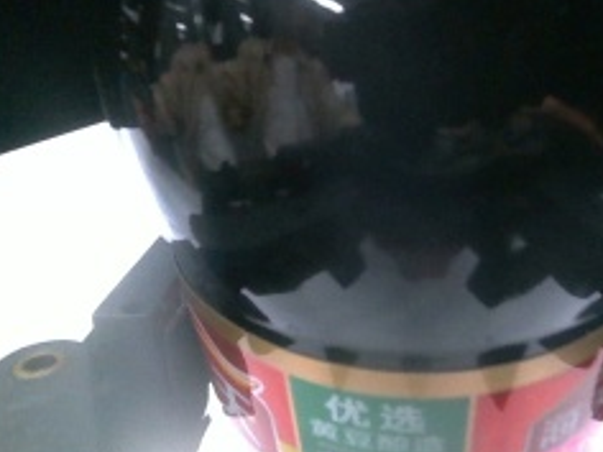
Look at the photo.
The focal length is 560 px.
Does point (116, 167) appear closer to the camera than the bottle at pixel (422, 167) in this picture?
No.
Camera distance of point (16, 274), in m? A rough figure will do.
0.29 m.
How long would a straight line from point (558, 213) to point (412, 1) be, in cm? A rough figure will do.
2 cm.
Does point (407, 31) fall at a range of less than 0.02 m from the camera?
No.
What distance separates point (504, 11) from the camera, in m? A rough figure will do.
0.04 m.
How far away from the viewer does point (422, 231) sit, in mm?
42 mm.
